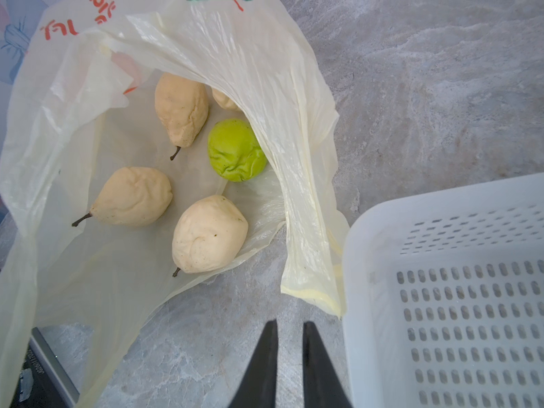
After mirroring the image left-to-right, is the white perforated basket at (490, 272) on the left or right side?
left
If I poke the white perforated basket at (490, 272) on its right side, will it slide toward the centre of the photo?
yes
